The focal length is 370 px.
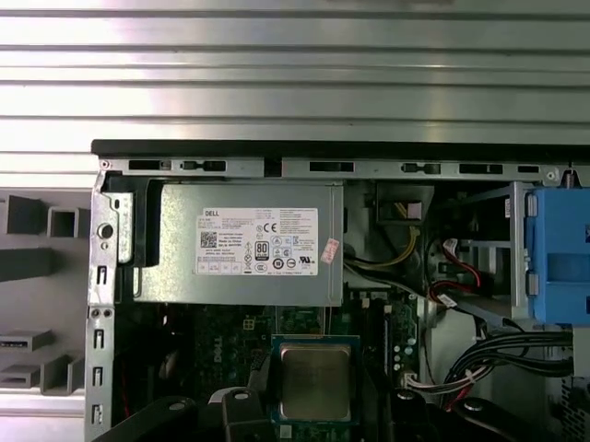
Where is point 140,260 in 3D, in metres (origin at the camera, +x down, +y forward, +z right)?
(0.021, 0.224, -0.094)

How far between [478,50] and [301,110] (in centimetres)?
20.4

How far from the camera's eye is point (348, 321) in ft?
1.213

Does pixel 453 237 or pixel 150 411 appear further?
pixel 453 237

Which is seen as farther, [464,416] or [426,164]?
[426,164]

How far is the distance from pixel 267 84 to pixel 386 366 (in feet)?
1.037

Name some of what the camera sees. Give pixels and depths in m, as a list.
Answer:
- grey power supply (249, 241): 0.233 m

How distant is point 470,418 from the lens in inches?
3.97

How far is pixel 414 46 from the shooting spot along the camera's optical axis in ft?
1.297

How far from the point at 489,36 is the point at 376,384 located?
41.9cm

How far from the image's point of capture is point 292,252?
23.2 cm

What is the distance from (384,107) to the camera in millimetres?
394

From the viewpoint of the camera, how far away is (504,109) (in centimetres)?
39.2

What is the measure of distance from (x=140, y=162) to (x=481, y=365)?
0.311 m

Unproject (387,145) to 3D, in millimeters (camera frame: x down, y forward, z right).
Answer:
(-49, 221, 57)

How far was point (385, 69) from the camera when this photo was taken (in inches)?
15.56

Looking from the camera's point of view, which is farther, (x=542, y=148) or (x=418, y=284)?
(x=418, y=284)

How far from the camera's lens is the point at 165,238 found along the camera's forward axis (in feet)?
0.765
